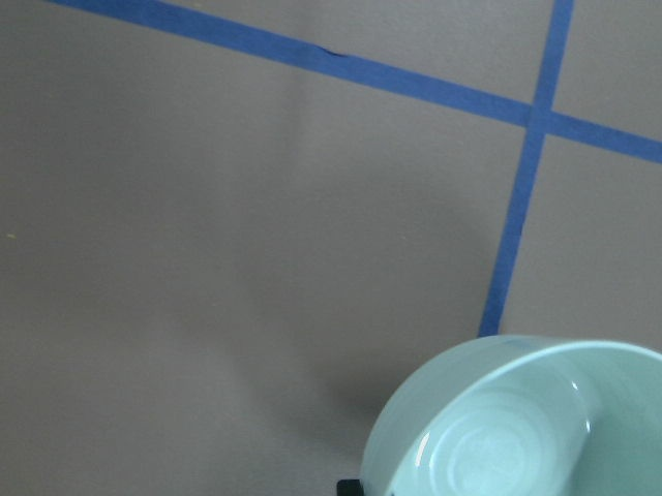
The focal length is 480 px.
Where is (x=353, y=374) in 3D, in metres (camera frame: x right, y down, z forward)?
(0.009, 0.053, 0.205)

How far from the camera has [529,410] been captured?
7.49 inches

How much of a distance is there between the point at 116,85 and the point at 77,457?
0.141 m

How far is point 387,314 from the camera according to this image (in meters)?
0.205

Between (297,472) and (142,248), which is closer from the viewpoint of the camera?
(142,248)

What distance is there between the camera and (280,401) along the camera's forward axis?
199mm

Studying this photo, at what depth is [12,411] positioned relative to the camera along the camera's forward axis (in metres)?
0.177

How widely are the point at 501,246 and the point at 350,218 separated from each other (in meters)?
0.070

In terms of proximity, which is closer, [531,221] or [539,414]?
[539,414]

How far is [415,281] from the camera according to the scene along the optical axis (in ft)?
0.674

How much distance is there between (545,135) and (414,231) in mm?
73

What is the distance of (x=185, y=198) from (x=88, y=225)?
0.036m

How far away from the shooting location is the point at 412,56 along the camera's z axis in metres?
0.192

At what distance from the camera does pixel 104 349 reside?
18.1cm

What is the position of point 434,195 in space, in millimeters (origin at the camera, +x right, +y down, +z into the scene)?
(44, -23, 202)

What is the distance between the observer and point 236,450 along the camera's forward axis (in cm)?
19.8

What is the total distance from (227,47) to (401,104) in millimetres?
71

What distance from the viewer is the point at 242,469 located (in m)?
0.199

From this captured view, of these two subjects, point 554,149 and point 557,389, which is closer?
point 557,389

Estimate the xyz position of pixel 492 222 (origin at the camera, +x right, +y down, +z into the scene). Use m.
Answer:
(0.071, -0.012, 0.210)

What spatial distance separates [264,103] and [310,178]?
1.30 inches
